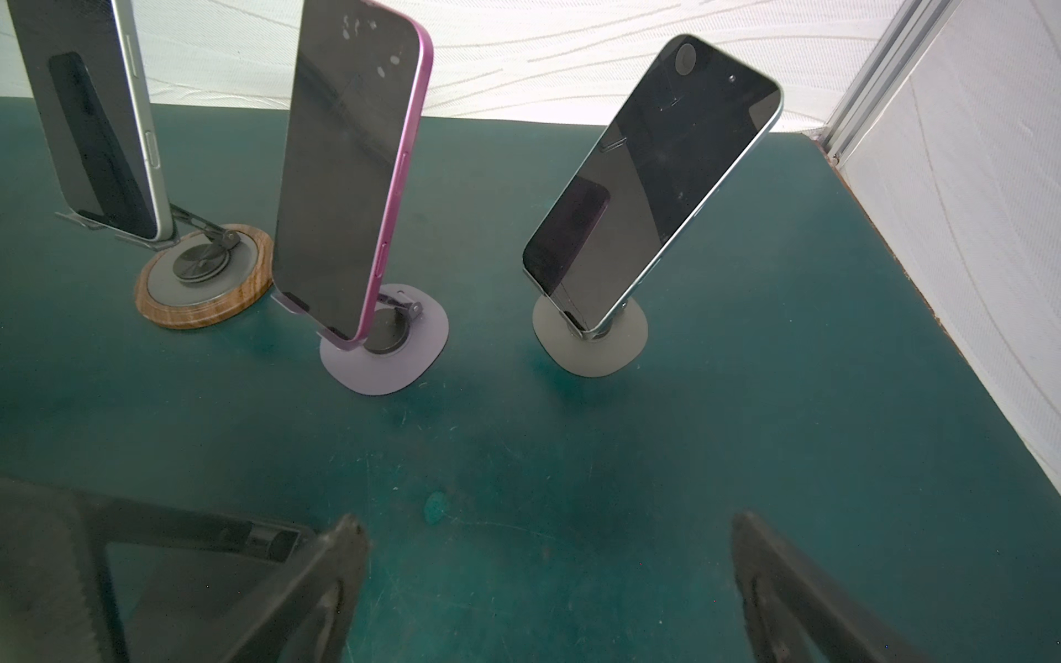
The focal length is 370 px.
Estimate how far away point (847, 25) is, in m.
0.387
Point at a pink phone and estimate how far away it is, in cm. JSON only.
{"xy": [362, 65], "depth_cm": 15.8}
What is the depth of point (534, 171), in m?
0.379
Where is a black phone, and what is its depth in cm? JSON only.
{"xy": [702, 106], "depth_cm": 18.4}
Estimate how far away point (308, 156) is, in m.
0.180
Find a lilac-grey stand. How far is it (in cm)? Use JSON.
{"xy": [399, 351], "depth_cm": 25.9}
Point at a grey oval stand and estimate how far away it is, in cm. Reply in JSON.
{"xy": [583, 357], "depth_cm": 26.4}
